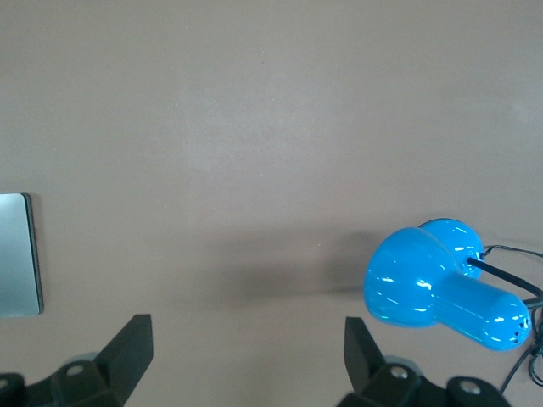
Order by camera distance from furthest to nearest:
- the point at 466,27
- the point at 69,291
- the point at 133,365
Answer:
the point at 69,291 > the point at 466,27 > the point at 133,365

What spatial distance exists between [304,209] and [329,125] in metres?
0.145

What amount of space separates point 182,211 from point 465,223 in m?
0.481

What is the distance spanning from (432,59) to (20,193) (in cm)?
71.3

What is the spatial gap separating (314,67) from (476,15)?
0.900ft

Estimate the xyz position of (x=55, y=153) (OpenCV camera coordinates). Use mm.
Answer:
(-362, -85, 540)

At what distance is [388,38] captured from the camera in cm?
52.7

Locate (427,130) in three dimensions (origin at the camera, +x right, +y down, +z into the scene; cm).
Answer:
(25.5, -12.4, 54.3)

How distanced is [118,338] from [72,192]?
51.0cm

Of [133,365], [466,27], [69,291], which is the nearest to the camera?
[133,365]

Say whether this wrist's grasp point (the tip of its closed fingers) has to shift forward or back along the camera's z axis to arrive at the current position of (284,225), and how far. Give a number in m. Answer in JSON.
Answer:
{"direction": "forward", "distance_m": 0.393}

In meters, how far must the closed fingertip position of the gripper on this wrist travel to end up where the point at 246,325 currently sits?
0.439

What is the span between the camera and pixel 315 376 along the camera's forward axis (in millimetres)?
586

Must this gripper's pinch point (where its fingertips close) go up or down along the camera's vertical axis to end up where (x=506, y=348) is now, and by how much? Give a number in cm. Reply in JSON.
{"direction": "down", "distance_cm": 6.1}

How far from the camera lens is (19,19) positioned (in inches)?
20.38

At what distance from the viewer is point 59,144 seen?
1.768 ft

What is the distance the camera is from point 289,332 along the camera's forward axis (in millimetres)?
577

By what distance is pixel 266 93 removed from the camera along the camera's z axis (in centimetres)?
53.4

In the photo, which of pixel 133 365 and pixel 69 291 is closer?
pixel 133 365

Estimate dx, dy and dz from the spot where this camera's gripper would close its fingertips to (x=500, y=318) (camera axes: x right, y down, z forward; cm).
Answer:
(19.8, 3.4, 10.5)

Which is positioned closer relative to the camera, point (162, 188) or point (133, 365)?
point (133, 365)

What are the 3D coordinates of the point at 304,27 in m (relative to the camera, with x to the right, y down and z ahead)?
(0.049, -0.285, 0.524)

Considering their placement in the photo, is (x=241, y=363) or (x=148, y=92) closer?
(x=148, y=92)

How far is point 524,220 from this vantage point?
561 mm

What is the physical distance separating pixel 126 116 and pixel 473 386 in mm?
568

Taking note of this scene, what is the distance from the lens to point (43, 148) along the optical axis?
539 mm

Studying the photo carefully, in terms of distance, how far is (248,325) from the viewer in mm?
574
